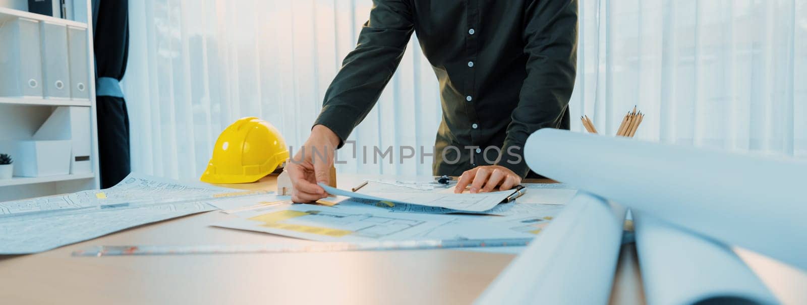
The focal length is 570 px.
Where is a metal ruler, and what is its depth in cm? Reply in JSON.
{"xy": [298, 248], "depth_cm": 74.4}
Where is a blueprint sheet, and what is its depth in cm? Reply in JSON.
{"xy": [380, 224], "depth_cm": 86.5}
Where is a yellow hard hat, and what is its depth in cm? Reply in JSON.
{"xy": [246, 153], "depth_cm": 156.0}
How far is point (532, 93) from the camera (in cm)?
137.2
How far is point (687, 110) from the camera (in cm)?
223.6
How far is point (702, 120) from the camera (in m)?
2.221
